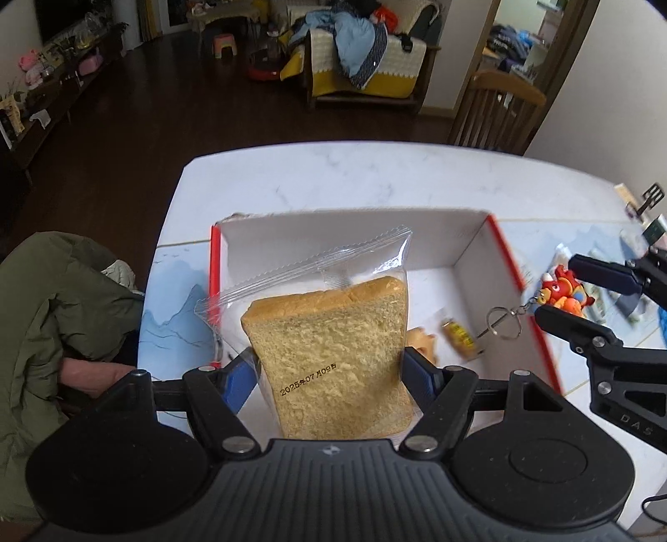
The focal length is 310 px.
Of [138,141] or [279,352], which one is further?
[138,141]

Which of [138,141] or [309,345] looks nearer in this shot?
[309,345]

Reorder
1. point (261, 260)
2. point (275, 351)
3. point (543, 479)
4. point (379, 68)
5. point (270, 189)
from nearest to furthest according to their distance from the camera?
point (543, 479) → point (275, 351) → point (261, 260) → point (270, 189) → point (379, 68)

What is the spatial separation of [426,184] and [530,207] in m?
0.22

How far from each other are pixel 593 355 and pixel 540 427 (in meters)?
0.10

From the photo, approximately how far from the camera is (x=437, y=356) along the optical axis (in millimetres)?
321

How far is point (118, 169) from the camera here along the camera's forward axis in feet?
4.58

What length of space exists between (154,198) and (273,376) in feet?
4.90

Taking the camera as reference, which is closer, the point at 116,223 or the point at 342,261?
the point at 342,261

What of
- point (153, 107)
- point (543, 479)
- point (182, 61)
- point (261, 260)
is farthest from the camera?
point (182, 61)

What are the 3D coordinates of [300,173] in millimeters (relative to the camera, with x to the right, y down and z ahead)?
(-45, -157, 448)

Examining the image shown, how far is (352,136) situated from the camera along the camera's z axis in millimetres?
1653

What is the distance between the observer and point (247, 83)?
195.8 centimetres

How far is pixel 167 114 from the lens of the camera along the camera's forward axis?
5.556 ft

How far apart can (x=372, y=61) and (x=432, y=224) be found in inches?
62.12

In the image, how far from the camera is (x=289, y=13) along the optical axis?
1.72 metres

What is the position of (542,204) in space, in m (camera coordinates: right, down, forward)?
(0.416, -0.146, 0.498)

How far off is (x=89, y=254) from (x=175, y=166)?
1156 millimetres

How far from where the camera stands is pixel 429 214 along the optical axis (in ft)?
0.96

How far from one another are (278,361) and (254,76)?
2.43 metres

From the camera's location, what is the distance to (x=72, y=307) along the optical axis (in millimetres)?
388

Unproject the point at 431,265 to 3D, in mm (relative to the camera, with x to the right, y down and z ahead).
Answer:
(125, -16, 374)

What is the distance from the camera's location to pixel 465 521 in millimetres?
37
